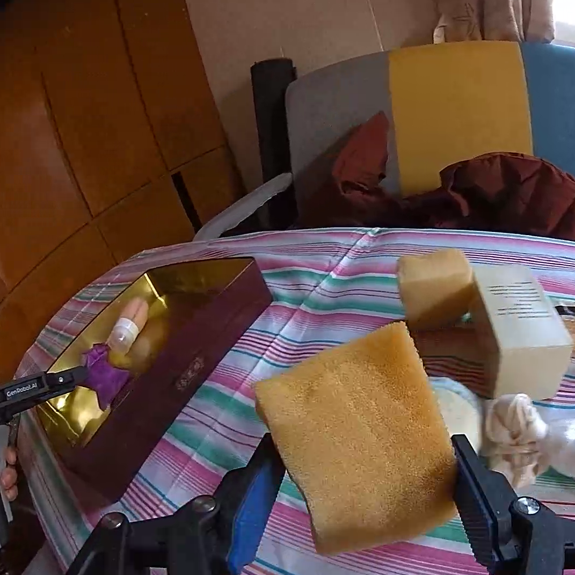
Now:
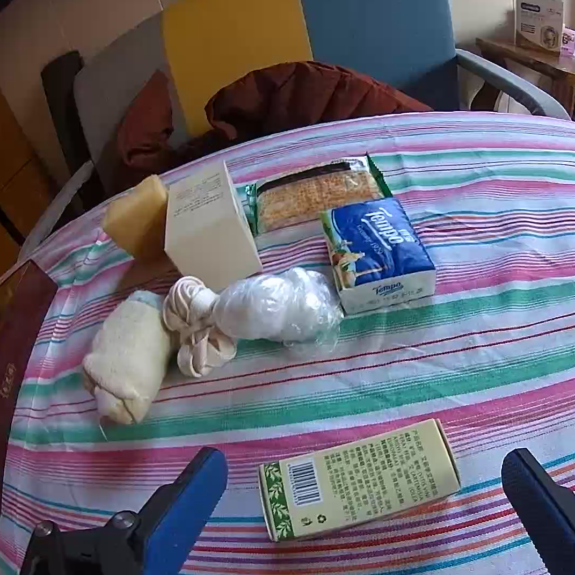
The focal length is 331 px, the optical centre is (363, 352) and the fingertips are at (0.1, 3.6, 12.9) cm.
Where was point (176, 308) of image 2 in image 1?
[510, 424]
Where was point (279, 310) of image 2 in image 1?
out of view
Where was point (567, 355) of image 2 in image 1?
out of view
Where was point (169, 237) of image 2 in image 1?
[504, 340]
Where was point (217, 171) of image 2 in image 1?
[527, 278]
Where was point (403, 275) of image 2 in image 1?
out of view
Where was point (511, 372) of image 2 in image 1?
out of view
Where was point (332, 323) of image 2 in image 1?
out of view
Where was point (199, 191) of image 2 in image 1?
[518, 296]
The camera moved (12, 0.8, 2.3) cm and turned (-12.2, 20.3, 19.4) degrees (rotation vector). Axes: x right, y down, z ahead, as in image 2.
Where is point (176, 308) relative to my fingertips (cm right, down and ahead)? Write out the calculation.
In image 1: (510, 424)
Lens distortion: too large to triangulate
Estimated depth: about 15.7 cm
Right of the camera: about -10.1 cm
Down from the camera: about -2.3 cm
From the fingertips = (right, down, depth) - fingertips = (-10.1, -2.3, 15.7) - (0.1, 3.6, 12.9) = (-10.2, -5.9, 2.8) cm
Between the fingers? no
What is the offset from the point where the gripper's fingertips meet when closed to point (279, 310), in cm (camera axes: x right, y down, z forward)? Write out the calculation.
In image 1: out of view, so can't triangulate
Estimated depth: about 15.0 cm
Right of the camera = (x - centre x) * depth / focal length = (279 - 363) * 15.0 / 331 = -3.8 cm
Down from the camera = (y - centre y) * depth / focal length = (310 - 352) * 15.0 / 331 = -1.9 cm
From the fingertips = (right, down, depth) - fingertips = (-3.8, -1.9, 15.0) - (0.1, 3.6, 12.9) = (-3.9, -5.5, 2.1) cm
Between the fingers? no
